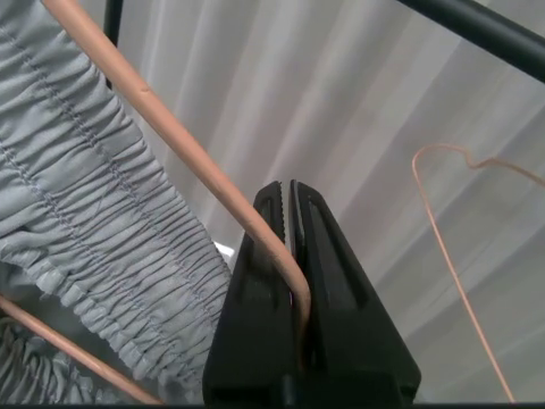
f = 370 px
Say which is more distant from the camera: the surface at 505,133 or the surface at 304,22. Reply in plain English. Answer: the surface at 304,22
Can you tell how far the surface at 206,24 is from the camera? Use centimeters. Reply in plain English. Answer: That's 107.2 cm.
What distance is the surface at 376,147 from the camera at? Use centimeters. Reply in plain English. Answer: 97.8 cm, roughly.
